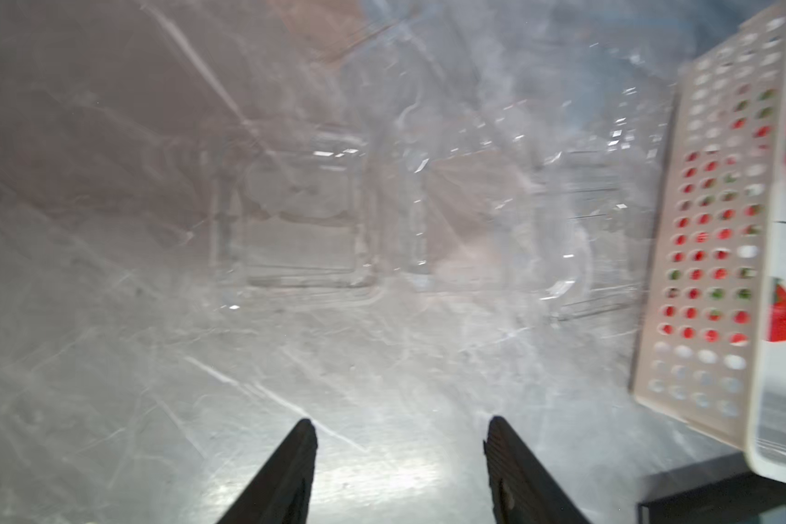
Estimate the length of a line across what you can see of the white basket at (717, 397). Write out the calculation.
Actual span: about 31.7 cm
Edges: (743, 24), (743, 449)
Span in the image = 449 - 24 = 425 px
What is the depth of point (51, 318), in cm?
16.4
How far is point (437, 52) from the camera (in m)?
0.24
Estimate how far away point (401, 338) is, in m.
0.22
